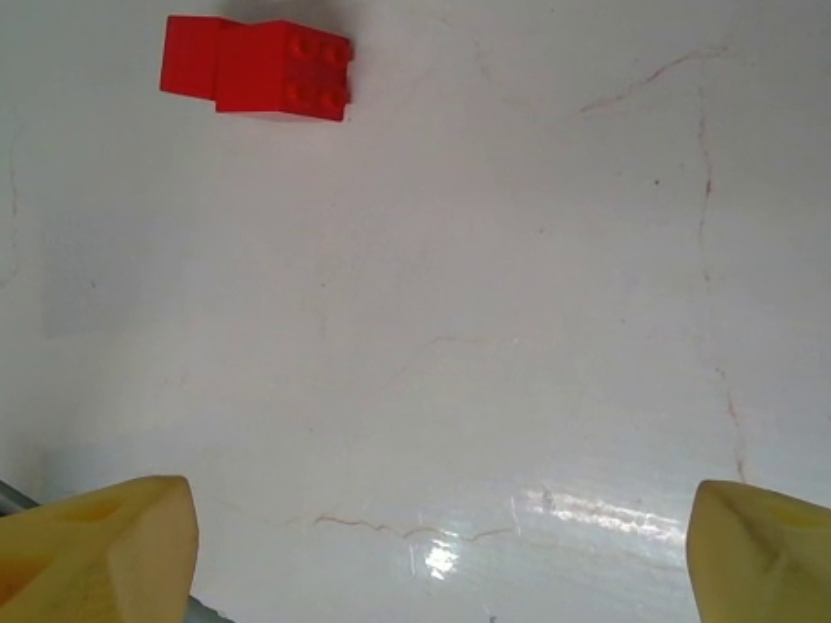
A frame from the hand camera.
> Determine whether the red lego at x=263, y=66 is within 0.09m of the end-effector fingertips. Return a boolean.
False
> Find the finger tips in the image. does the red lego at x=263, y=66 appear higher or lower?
Higher
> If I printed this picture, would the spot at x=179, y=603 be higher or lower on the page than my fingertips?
Lower
